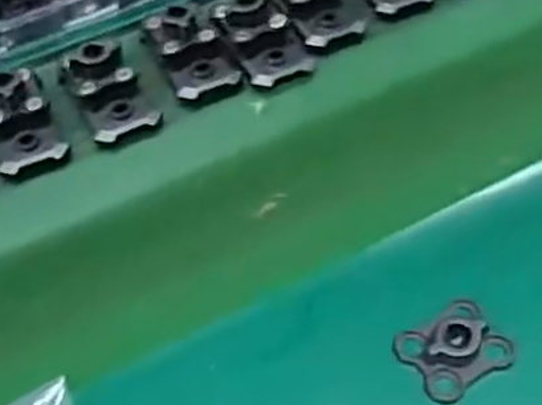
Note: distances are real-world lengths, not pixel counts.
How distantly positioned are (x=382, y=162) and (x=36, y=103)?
263 mm

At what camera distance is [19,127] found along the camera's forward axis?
63.9 cm

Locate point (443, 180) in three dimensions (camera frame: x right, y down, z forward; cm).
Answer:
(12.2, -1.5, 60.0)

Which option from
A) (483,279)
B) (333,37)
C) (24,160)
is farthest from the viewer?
(333,37)

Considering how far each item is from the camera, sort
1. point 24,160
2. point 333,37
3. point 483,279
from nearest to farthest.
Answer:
point 483,279
point 24,160
point 333,37

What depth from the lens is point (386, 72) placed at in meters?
0.66

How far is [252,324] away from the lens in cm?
56.3

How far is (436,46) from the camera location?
680 millimetres

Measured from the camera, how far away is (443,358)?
491 mm

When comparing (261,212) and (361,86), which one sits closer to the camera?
(261,212)

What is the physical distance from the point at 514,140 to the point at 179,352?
0.945 feet

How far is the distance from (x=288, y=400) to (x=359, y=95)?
9.36 inches

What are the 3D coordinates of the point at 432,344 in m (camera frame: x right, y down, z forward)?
(0.093, 0.082, 0.490)

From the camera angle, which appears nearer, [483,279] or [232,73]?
[483,279]

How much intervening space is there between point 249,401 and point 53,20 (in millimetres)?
360

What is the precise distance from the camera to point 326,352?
0.56 m

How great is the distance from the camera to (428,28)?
0.70m

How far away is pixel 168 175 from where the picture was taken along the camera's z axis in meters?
0.61

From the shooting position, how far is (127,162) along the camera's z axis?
0.62m

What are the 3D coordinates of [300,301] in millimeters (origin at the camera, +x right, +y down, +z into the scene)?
(19, 66, 566)

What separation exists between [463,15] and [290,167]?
0.22 m

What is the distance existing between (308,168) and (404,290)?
113 mm
